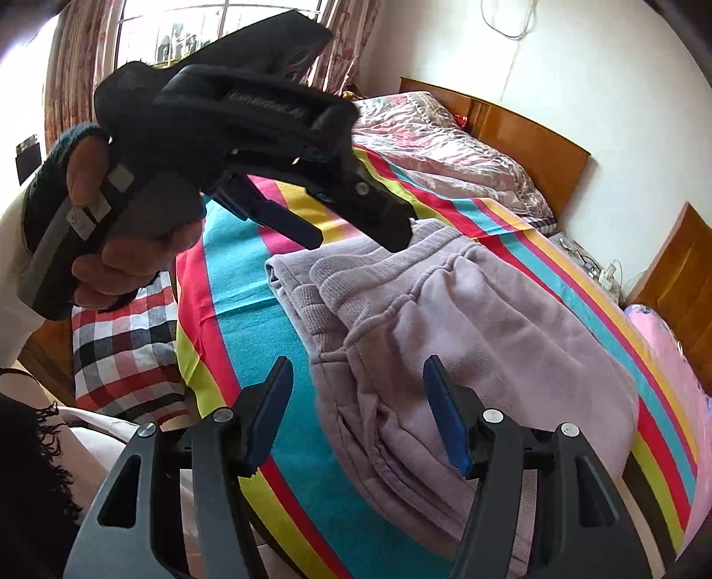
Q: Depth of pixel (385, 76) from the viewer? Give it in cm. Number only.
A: 183.5
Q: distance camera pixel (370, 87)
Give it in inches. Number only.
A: 79.6
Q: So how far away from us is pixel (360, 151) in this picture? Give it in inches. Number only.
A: 19.8
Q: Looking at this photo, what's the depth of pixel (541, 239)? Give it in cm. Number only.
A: 45.0
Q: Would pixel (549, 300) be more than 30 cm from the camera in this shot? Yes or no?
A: No
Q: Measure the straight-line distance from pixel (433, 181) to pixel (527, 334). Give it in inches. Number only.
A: 34.9
